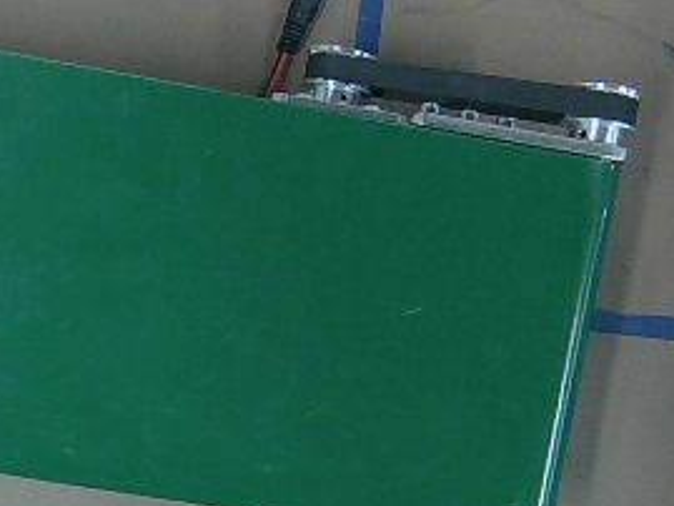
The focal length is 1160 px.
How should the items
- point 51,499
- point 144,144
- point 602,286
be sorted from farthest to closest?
point 602,286
point 51,499
point 144,144

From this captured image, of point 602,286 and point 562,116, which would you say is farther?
point 602,286

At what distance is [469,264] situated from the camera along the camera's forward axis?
43.3 cm

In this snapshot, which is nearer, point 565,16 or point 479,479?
point 479,479

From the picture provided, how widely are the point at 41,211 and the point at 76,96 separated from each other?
0.142ft

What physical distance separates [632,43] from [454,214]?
0.440 feet

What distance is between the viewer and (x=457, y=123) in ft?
1.400

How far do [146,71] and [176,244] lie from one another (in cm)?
9.7

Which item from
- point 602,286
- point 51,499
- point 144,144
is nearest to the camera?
point 144,144

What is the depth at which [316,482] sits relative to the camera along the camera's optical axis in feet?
1.397

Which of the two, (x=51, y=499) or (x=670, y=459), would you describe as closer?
(x=51, y=499)

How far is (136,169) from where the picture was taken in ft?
1.375

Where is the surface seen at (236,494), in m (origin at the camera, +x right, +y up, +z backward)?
(-0.037, -0.089, -0.422)

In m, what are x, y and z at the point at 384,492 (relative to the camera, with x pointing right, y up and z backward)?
(0.018, -0.089, -0.429)

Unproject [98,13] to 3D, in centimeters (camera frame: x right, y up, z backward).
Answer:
(-9.8, 9.9, -48.1)

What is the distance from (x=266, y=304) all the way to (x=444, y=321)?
0.217 ft

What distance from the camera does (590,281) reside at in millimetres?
440

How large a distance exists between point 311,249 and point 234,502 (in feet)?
0.321

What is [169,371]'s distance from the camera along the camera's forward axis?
16.55 inches

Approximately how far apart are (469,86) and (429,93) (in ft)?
0.049

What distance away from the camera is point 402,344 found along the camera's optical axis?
16.95 inches

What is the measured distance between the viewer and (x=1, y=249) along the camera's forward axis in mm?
414

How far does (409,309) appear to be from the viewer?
43.1cm
